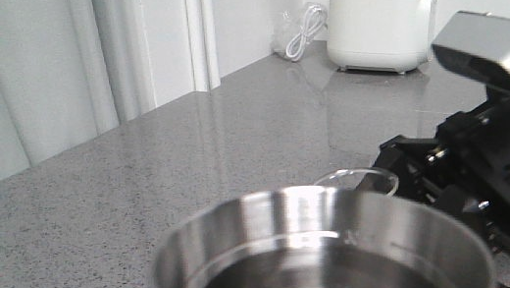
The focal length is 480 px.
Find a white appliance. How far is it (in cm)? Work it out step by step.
Position in the image: (378, 30)
Edge pixels: (329, 33), (431, 33)
Size in pixels = 431 − 329 = 102 px
True size ≈ 20.3 cm
Depth = focal length × true size / size in pixels = 480 × 20.3 / 102 = 95.5 cm
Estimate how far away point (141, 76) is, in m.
0.727
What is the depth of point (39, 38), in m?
0.547
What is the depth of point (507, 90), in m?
0.237
